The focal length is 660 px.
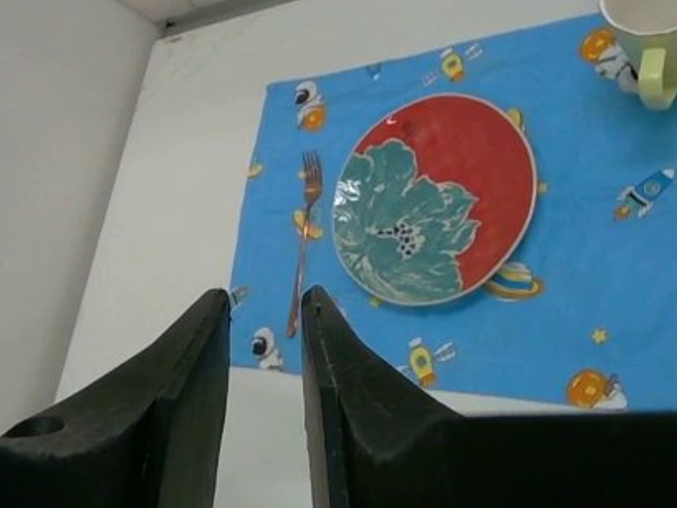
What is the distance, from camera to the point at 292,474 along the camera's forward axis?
2.167ft

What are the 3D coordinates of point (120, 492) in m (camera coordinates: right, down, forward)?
(-0.022, 0.024, 0.065)

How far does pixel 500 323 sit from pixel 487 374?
4.6 centimetres

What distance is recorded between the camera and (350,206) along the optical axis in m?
0.70

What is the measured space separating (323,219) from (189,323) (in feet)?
2.02

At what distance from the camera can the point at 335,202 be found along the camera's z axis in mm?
713

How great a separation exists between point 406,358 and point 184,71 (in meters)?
0.59

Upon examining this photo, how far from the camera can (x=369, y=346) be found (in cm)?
65.2

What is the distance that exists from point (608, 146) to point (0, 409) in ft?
2.69

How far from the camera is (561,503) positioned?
0.106ft

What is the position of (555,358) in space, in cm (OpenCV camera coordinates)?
(17.5, 8.4, 55.2)

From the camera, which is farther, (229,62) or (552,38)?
(229,62)

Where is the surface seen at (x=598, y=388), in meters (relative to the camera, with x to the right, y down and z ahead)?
(0.200, 0.103, 0.528)

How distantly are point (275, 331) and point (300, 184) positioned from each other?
173 mm

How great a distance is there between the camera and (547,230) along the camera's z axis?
1.918 feet

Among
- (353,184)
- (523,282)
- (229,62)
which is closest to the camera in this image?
(523,282)

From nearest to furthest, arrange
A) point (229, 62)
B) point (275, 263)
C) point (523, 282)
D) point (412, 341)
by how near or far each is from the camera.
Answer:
point (523, 282) → point (412, 341) → point (275, 263) → point (229, 62)

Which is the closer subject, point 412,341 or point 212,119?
point 412,341

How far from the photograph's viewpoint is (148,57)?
1.05m

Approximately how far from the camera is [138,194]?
941 millimetres

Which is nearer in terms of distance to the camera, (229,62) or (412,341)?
(412,341)

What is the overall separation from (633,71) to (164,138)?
2.068 ft

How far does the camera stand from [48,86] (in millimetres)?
914
